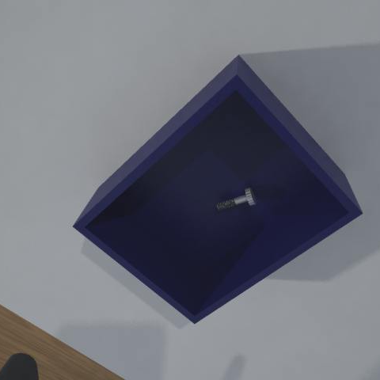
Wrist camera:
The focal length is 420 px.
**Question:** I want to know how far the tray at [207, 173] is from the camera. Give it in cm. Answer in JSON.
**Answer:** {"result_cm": 22.6}

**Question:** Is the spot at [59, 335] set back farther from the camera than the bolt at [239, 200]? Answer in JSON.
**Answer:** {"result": true}

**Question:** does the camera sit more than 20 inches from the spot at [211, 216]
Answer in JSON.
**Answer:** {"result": false}

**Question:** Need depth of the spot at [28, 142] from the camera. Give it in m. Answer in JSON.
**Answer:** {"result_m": 0.234}

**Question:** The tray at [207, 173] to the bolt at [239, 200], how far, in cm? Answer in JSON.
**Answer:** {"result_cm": 2.3}

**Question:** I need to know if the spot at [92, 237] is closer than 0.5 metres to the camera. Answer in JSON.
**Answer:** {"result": true}

